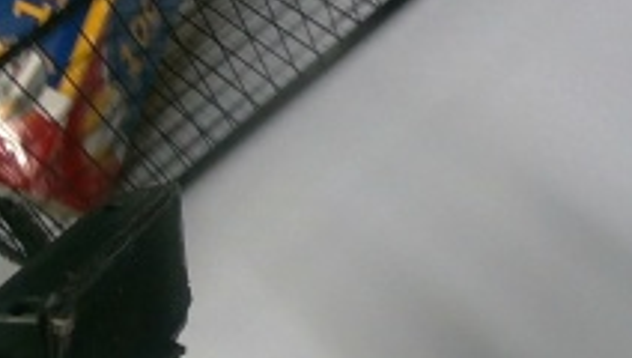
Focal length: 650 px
> What's the distance to the spot at [409, 82] from the camera position (meters)? A rough figure will do.
0.29m.
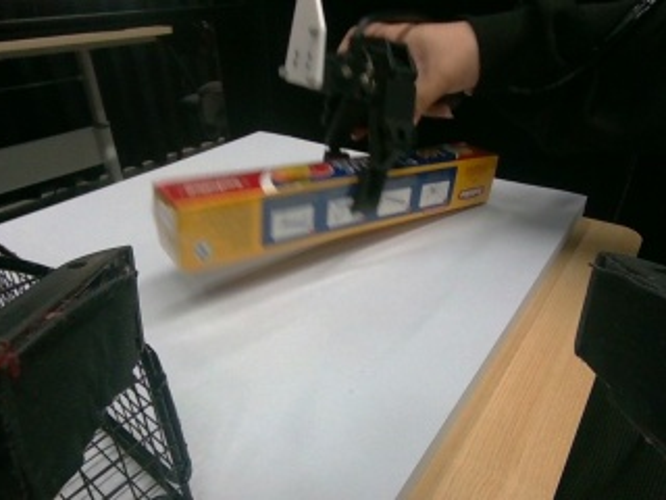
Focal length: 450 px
> What's the distance to the spot at [508, 419] from the camera position (meters)? A rough figure will do.
0.27m.
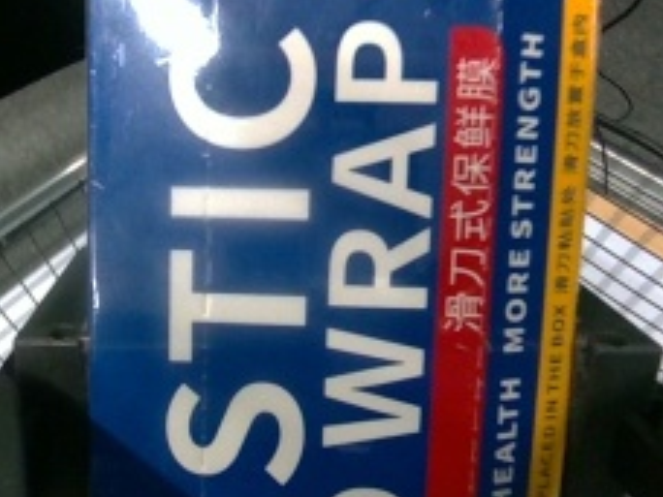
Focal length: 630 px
> What's the distance to the spot at [565, 140] from the camera position (meters)? A rough figure will do.
0.07m.
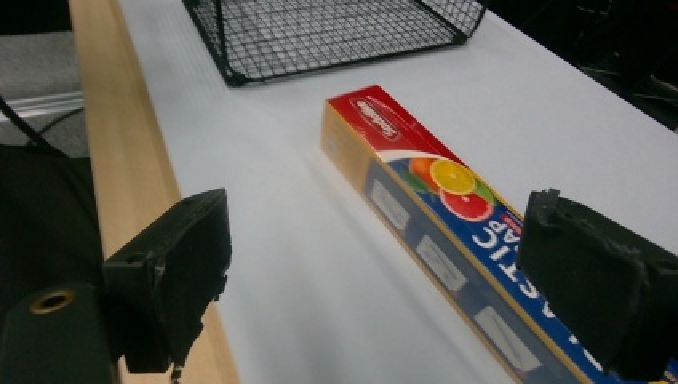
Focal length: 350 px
> What's the distance to the spot at [207, 276] from the camera position (meters)? A rough figure will do.
0.08m.
